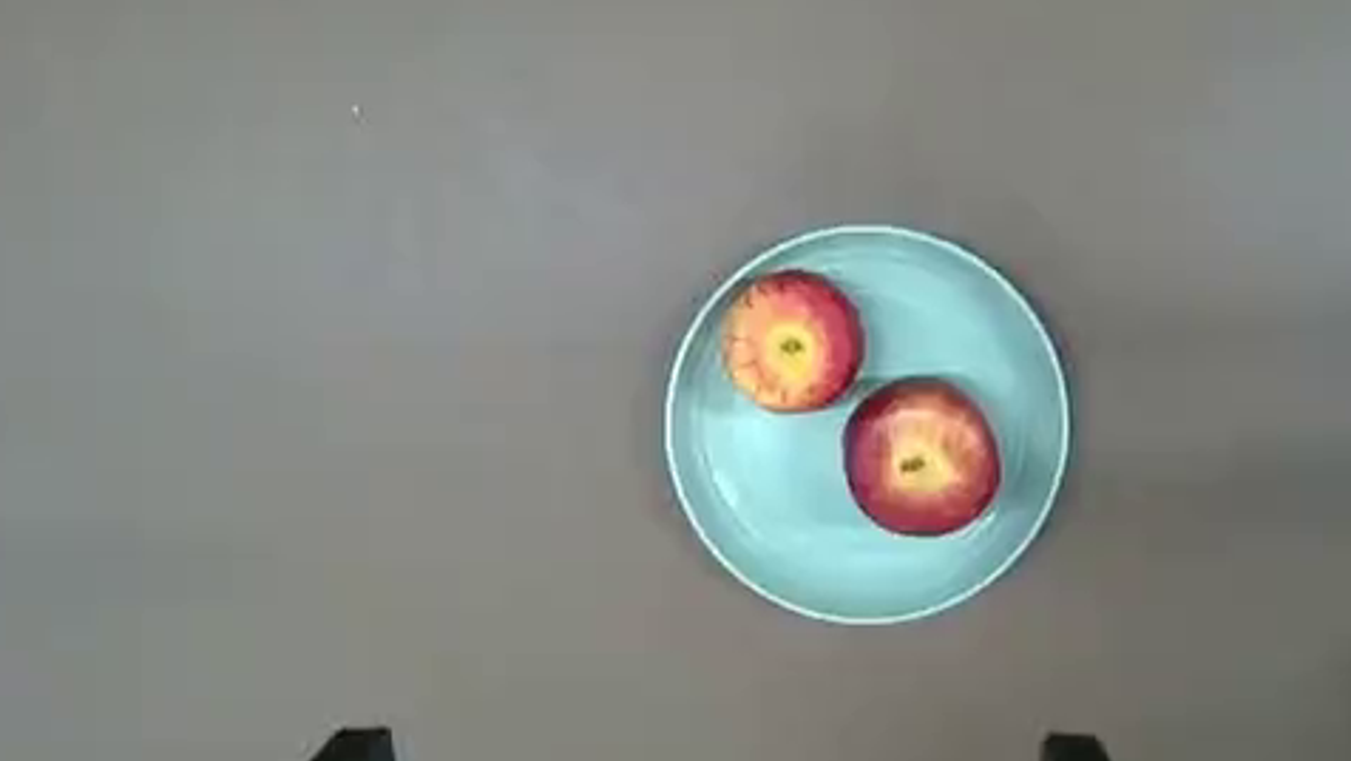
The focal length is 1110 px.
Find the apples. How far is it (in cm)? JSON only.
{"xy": [790, 342], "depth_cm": 50.9}
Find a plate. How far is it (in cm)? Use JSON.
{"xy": [963, 316], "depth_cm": 55.2}
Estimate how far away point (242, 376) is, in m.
0.595
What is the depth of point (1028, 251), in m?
0.558
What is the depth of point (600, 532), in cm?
58.9
